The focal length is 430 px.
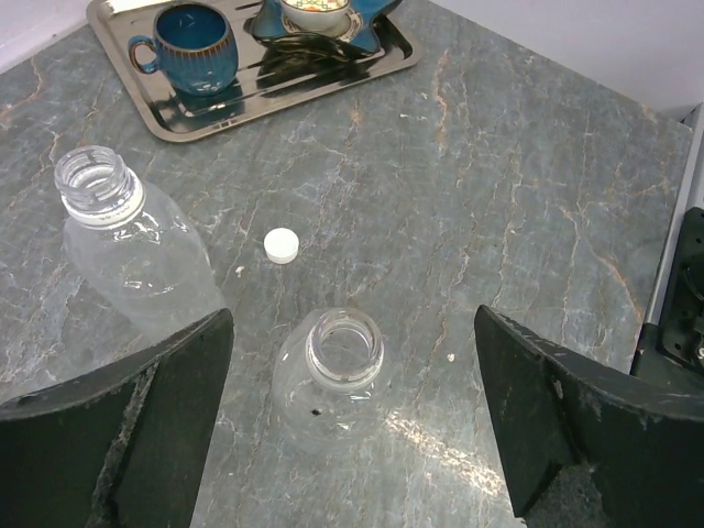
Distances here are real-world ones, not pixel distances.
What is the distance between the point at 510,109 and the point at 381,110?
16.8cm

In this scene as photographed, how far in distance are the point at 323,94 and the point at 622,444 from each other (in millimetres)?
493

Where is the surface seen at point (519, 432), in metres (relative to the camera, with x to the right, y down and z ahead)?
(0.041, 0.043, 0.110)

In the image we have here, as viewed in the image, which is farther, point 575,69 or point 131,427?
point 575,69

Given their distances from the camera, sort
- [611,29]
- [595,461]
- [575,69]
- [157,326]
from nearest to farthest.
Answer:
[595,461] < [157,326] < [611,29] < [575,69]

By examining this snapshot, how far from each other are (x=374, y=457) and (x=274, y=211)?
0.785ft

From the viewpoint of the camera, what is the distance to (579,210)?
1.557ft

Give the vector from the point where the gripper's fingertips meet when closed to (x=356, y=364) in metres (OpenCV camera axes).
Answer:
(0.001, 0.019, 0.015)

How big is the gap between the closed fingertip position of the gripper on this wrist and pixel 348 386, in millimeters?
31

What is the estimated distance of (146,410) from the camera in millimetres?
89

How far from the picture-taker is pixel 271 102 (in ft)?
1.586

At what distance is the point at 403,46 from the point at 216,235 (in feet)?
1.173

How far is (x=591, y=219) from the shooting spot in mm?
472

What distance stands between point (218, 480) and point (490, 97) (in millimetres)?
510

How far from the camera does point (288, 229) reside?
41.6 centimetres

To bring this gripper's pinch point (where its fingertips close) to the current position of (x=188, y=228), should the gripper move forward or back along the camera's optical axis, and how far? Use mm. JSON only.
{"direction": "forward", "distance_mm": 83}

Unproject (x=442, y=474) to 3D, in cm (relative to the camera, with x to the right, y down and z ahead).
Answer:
(6.6, 16.2, 33.3)

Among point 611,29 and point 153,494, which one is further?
point 611,29

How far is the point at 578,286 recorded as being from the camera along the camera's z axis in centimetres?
42.8

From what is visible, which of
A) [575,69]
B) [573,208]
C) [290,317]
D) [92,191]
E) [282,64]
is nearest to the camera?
[92,191]

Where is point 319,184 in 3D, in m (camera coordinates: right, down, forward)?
(-0.040, -0.084, 0.444)

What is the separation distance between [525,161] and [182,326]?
415 millimetres

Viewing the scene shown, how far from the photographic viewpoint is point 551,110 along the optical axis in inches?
21.48

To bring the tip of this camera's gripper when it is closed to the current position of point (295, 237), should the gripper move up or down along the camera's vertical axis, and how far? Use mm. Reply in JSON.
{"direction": "up", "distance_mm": 45}

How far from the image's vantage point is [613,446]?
6.9cm

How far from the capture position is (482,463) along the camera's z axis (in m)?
0.340
